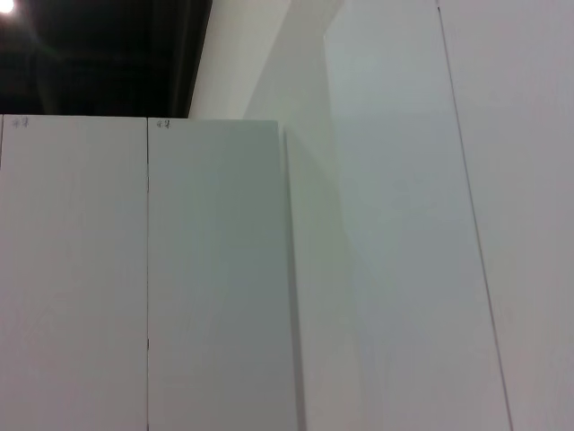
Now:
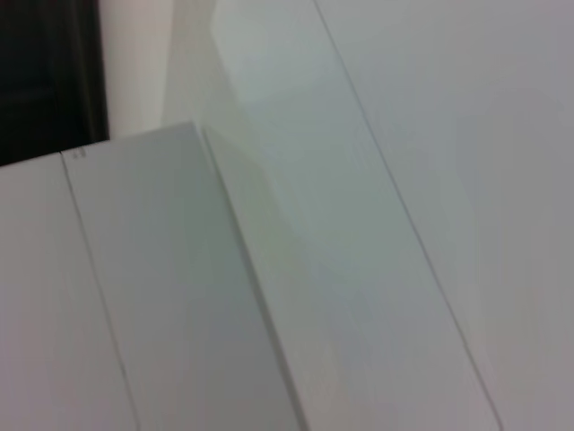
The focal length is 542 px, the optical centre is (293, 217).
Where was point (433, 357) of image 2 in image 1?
[471, 416]
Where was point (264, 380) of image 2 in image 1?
[277, 389]
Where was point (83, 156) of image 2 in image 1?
[167, 127]
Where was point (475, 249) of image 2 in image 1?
[553, 317]
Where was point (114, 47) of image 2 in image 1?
[219, 34]
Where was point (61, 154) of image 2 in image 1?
[147, 120]
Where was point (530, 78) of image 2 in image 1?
out of view
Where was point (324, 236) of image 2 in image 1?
[385, 264]
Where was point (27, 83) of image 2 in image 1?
[127, 47]
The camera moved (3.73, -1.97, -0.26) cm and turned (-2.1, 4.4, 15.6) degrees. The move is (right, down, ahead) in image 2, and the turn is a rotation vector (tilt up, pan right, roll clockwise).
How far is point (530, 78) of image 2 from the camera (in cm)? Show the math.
Match in image 1: out of view, so can't triangulate
Depth ≈ 41.9 cm
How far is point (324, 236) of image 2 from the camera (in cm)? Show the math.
Match in image 1: (385, 264)
Lens distortion: small
Corrected for the turn = (385, 264) rotated by (2.1, -4.4, -15.6) degrees = (349, 223)
Disparity in x = 349 - 324 = 25 px
Pixels from centre = 349 - 293 = 56 px
Depth = (focal length * move right - pixels from centre * move ahead) / disparity = (542 * 3.73 - 56 * (-0.26)) / 25 = (2021.66 - (-14.56)) / 25 = 2036.22 / 25 = 81.4 cm
